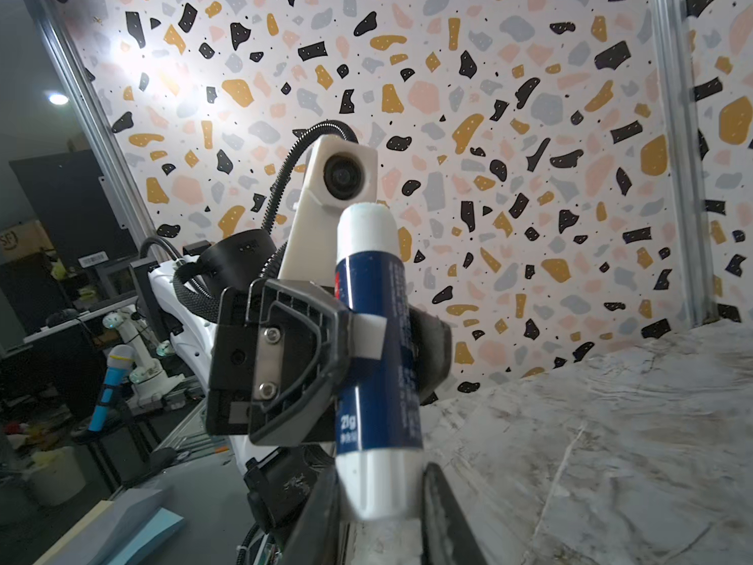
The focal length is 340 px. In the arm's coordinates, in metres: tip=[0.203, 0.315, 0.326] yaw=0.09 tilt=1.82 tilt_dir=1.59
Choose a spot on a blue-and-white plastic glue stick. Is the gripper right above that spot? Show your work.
Blue-and-white plastic glue stick: pixel (377, 281)
Spot straight below the gripper: (377, 482)
Gap right in the picture ≈ 0.013 m
Gap up in the picture ≈ 0.026 m
Picture right, in the arm's axes = (cos(yaw), sin(yaw)) = (cos(0.09), sin(0.09)) = (0.996, 0.090)
Picture up, in the arm's axes = (-sin(yaw), cos(yaw)) = (-0.090, 0.996)
Move = gap right × picture right + gap up × picture up = 0.013 × (0.996, 0.090) + 0.026 × (-0.090, 0.996) = (0.011, 0.027) m
Goal = tip + move = (0.203, 0.315) + (0.011, 0.027) = (0.214, 0.342) m
Distance to move = √(0.011² + 0.027²) = 0.029 m
Lined up (within 0.02 m)? 0.029 ≥ 0.02, so no
